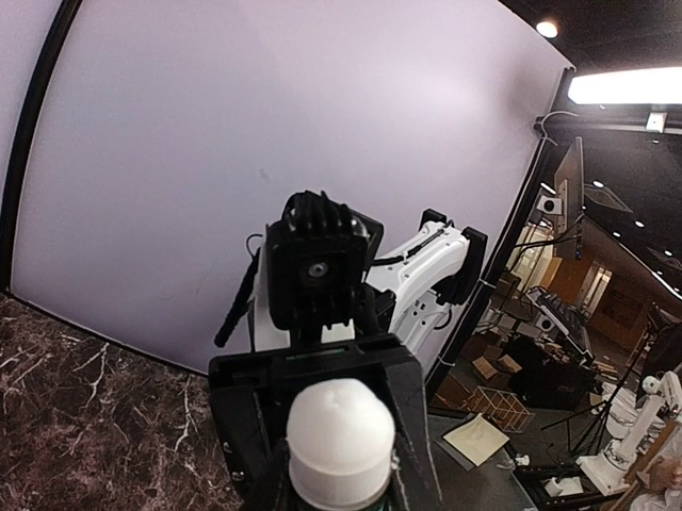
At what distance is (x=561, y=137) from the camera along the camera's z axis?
0.63 m

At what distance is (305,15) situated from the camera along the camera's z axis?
1.821 feet

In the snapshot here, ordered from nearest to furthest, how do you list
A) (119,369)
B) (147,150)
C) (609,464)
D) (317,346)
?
(317,346) < (119,369) < (147,150) < (609,464)

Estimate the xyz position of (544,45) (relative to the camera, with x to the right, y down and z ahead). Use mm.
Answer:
(466, -466, 618)

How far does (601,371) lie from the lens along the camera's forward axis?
346.0 cm

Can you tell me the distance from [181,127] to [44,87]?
319 millimetres

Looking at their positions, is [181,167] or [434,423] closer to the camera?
[181,167]

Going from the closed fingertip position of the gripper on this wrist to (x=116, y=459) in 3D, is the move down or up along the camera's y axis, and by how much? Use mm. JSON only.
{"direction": "down", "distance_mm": 220}

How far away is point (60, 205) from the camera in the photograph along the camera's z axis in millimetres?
584

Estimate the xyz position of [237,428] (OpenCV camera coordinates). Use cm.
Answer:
(-3.8, 6.9, 13.4)

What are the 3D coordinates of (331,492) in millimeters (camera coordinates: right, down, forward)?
(0, 47, 63)

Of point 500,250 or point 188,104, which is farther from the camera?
point 500,250

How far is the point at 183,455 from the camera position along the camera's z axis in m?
0.45

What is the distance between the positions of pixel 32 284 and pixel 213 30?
2.125 ft

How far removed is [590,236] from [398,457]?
5.50 m

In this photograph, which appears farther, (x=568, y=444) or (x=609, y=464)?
(x=568, y=444)

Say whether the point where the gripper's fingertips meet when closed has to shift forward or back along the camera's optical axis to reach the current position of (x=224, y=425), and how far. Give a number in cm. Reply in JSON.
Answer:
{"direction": "forward", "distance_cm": 4.2}

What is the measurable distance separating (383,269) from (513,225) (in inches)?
19.15

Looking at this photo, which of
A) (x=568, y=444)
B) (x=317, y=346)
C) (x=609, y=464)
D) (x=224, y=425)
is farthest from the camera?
(x=568, y=444)

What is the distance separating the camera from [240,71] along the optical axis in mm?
571

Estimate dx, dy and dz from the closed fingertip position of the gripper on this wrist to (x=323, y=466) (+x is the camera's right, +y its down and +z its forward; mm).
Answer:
(-4, -15, -31)

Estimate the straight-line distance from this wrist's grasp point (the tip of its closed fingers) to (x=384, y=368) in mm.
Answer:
75

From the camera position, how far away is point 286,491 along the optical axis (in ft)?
0.22

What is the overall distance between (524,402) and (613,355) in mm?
1807

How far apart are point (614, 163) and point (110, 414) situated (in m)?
3.85

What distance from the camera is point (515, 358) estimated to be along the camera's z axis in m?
3.22

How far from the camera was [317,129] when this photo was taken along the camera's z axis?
621mm
